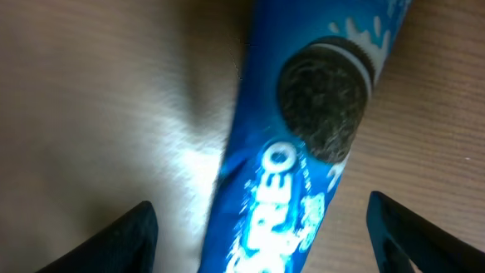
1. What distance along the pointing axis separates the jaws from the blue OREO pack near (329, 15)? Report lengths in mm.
24 millimeters
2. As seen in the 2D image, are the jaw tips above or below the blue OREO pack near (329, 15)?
Below
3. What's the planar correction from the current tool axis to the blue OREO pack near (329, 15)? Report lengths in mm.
24 millimeters to the right, 66 millimeters up
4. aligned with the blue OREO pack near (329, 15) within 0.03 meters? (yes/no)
No
